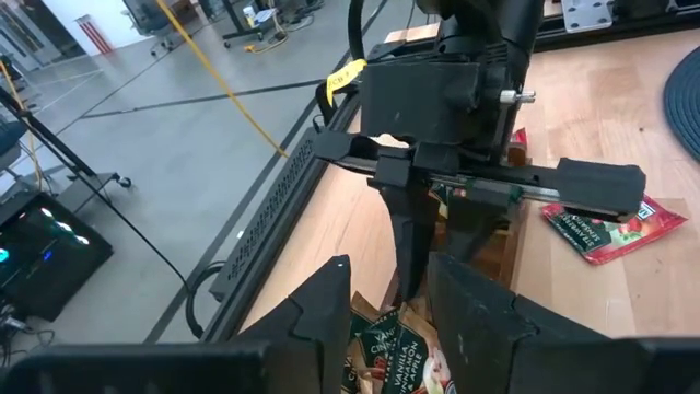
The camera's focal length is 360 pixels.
**Report the depth value at the spot at (282, 68). I need it in meters.**
3.16

**What's the depth of the spot at (148, 305) in this frame (meters)?**
1.61

**Is it the case that the spot at (564, 64) is closer to the camera than the spot at (139, 51)? Yes or no?**
Yes.

**How far into the scene is the spot at (92, 53), counting from the camera (meters)?**
5.68

